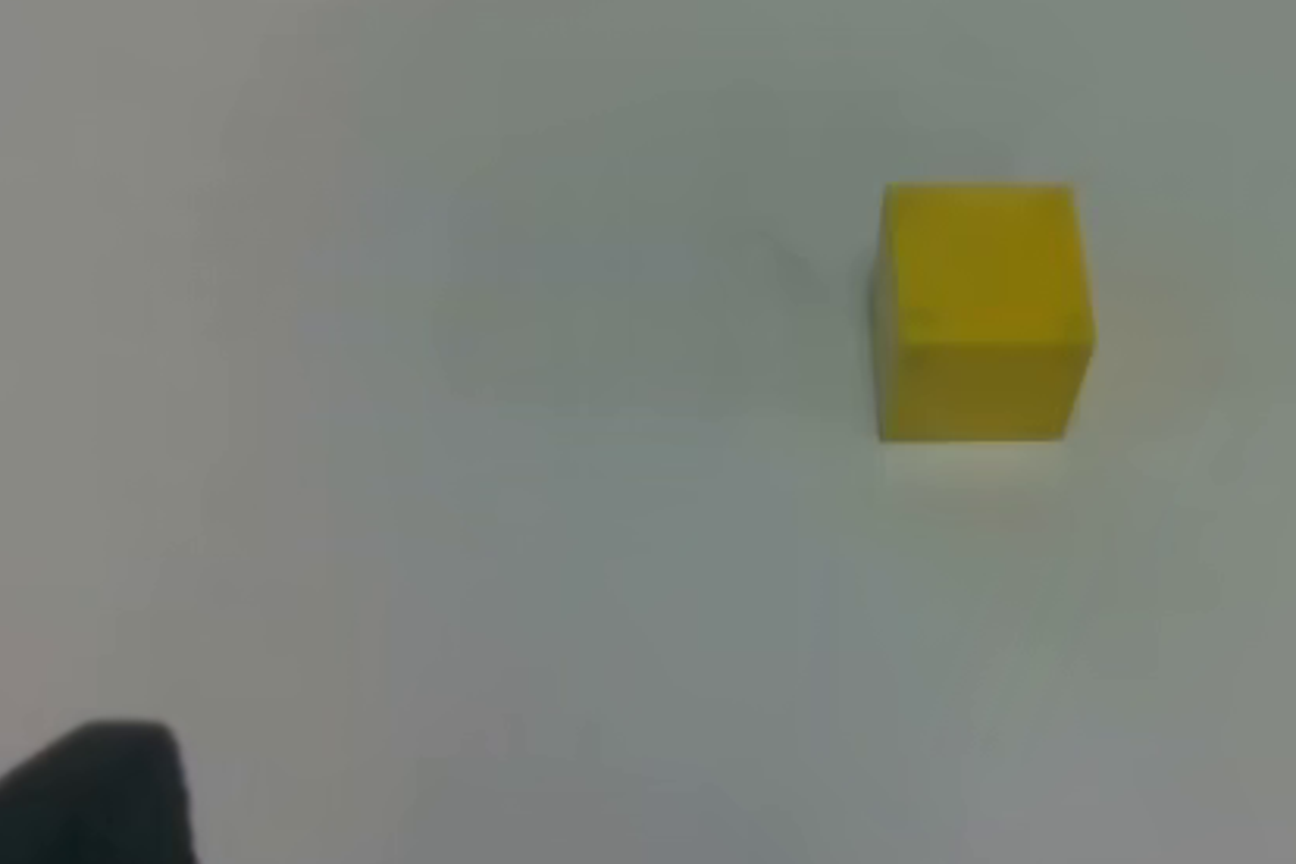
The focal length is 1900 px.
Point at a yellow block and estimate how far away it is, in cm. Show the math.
Location: (978, 292)
Opposite edges: (984, 186), (984, 439)
Apparent size = 439 - 186 = 253 px
True size ≈ 5.2 cm
Distance = focal length · true size / apparent size = 1900 · 5.2 / 253 = 39.1 cm
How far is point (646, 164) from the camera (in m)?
0.43
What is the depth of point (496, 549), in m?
0.37
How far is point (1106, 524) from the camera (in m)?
0.39
